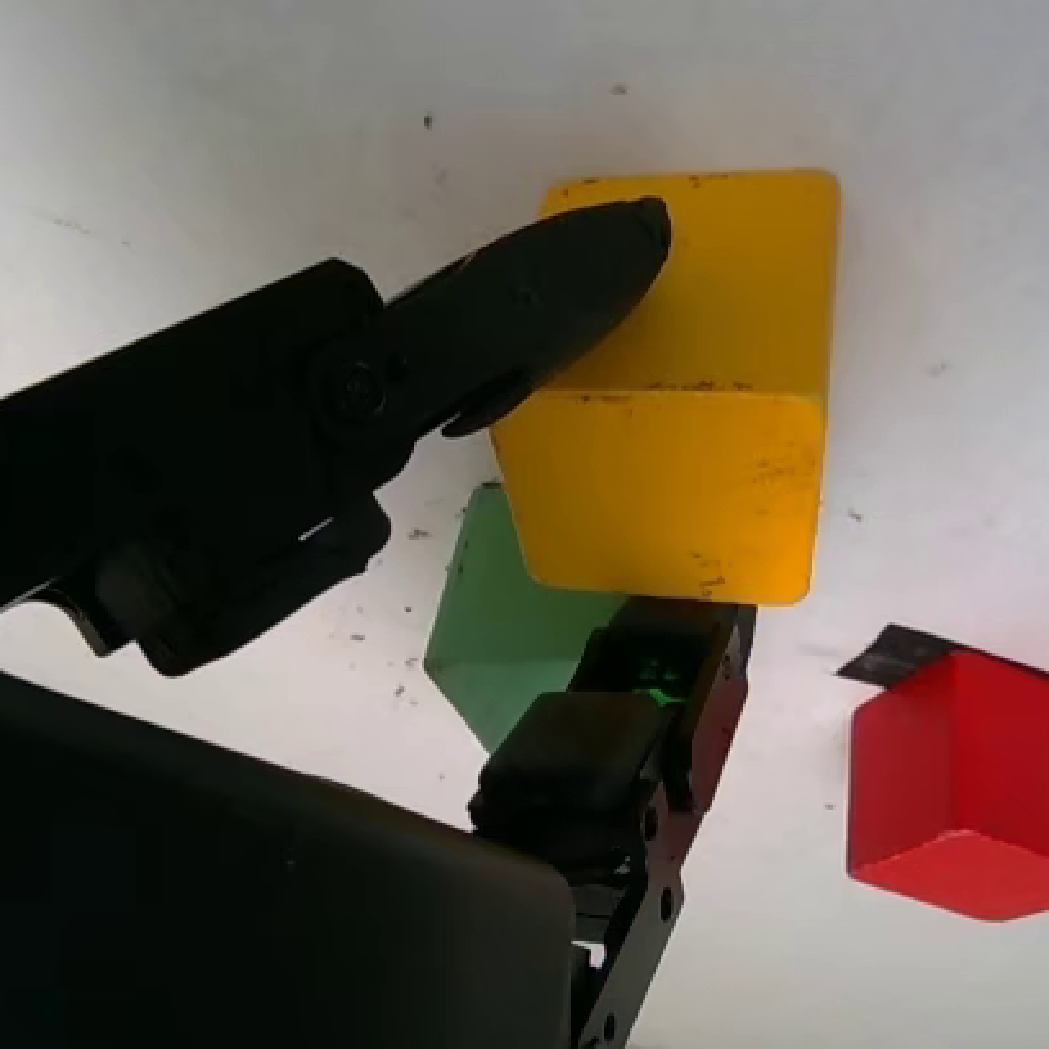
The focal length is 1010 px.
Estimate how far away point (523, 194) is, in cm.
17.0
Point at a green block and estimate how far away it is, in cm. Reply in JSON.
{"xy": [507, 644], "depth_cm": 20.5}
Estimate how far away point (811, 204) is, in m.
0.150
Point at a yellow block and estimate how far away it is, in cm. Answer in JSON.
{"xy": [669, 438], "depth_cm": 14.2}
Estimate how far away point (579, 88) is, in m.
0.152
